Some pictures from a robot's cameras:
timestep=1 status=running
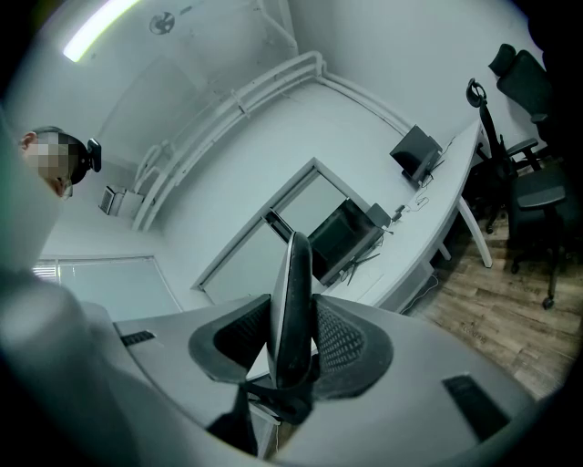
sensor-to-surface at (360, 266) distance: 0.99 m
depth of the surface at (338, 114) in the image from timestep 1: 1.31 m
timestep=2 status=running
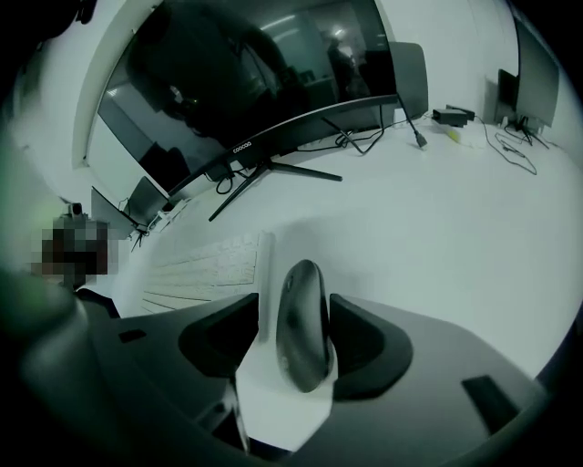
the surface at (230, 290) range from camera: 0.17 m
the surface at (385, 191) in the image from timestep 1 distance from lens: 1.17 m
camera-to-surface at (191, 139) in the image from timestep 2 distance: 0.22 m
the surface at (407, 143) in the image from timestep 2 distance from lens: 0.23 m
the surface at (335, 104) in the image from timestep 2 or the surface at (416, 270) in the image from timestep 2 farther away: the surface at (335, 104) in the image from timestep 2
